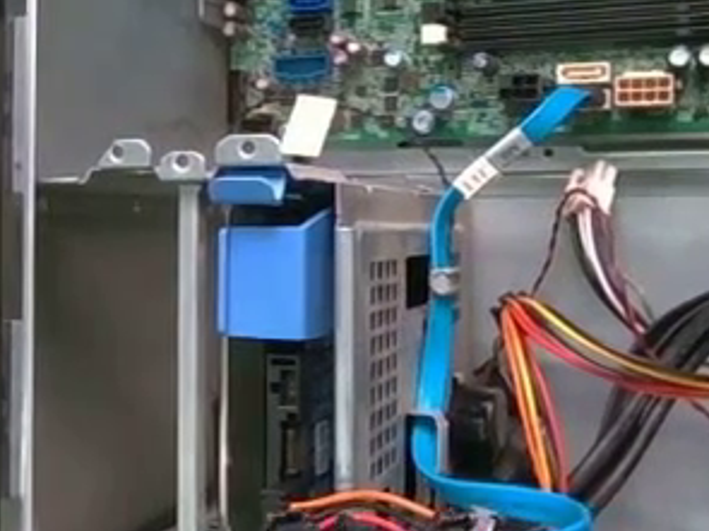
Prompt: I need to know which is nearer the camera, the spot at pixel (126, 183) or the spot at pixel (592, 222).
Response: The nearer one is the spot at pixel (126, 183).

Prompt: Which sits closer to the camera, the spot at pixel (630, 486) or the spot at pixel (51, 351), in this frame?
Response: The nearer one is the spot at pixel (51, 351).

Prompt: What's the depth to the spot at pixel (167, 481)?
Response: I'd say 345 mm.

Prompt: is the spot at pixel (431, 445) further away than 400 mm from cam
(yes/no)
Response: no

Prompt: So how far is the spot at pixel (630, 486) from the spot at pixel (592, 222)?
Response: 99 mm or so.

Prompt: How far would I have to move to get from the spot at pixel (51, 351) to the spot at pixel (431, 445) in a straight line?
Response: My estimate is 116 mm.

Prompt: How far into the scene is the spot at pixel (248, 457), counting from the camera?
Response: Estimated at 234 mm.

